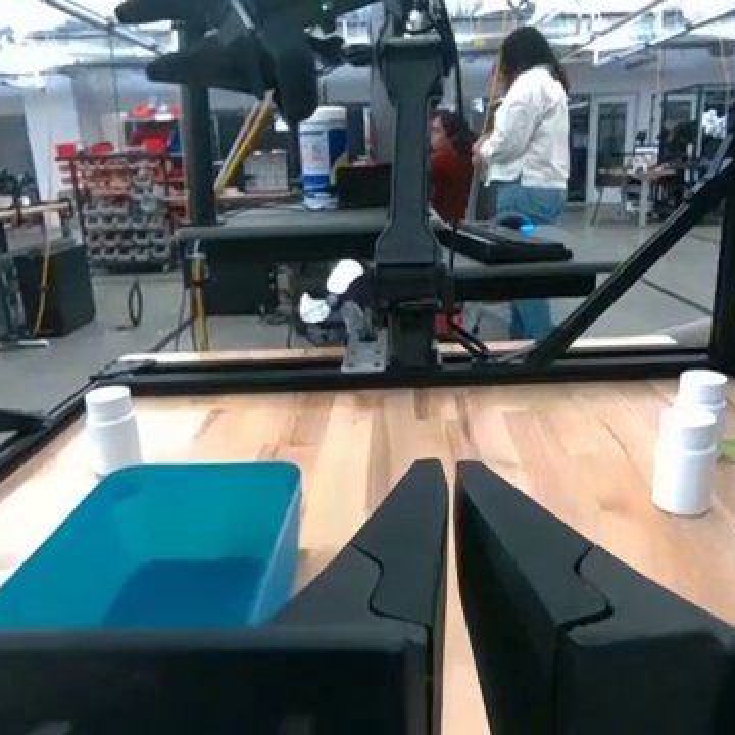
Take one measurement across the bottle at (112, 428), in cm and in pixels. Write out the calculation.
Physical size: about 3.9 cm
Edge pixels: (87, 434), (135, 424)
Apparent size = sqrt((135 - 87)^2 + (434 - 424)^2) = 49 px
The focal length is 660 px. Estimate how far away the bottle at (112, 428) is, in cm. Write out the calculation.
Distance from the camera = focal length * physical size / apparent size = 660 * 3.9 / 49 = 52.5 cm
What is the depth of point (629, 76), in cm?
393.0
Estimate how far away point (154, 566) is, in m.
0.46
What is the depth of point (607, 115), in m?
4.01
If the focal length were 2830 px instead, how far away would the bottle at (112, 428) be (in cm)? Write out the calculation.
Distance from the camera = focal length * physical size / apparent size = 2830 * 3.9 / 49 = 225.2 cm
